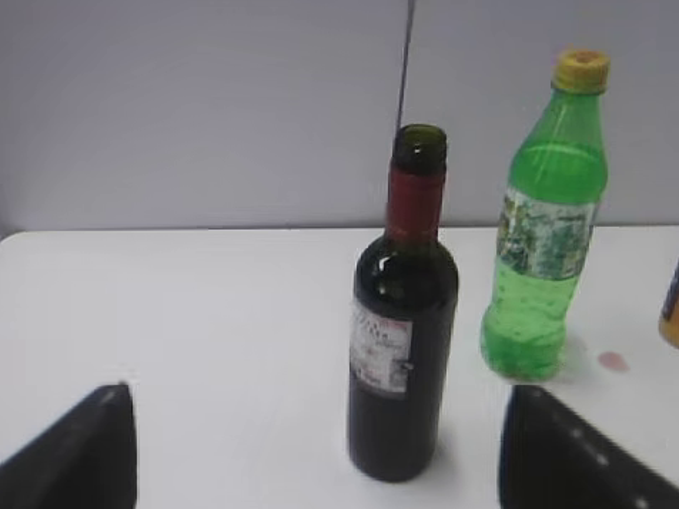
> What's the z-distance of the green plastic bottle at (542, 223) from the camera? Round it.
The depth is 45 cm.
